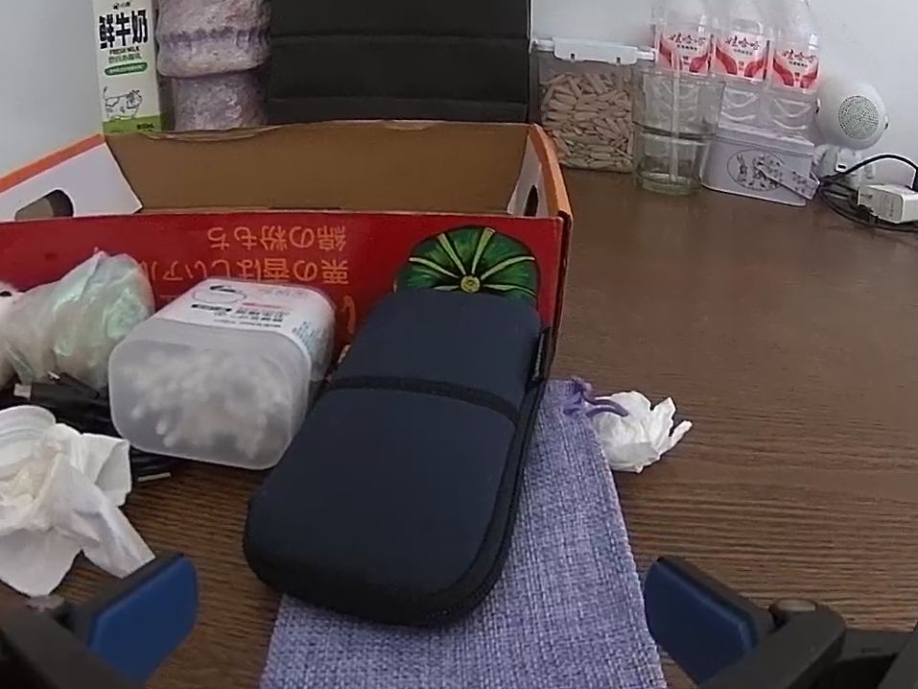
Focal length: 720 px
After a vertical flip (top swapped with bottom), which half of the image would the plastic bag at (x=67, y=324) be in, left or right?
left
Which side of the frame should the arm head for if it wants to avoid the box at (x=126, y=4): left or right?
right
If an object at the centre and the box at (x=126, y=4) were listed from left to right, would the box at (x=126, y=4) be listed after or before the centre object?
before
If the image were flipped top to bottom before planning, on which side, right or left, would the plastic bag at (x=67, y=324) appear?
left
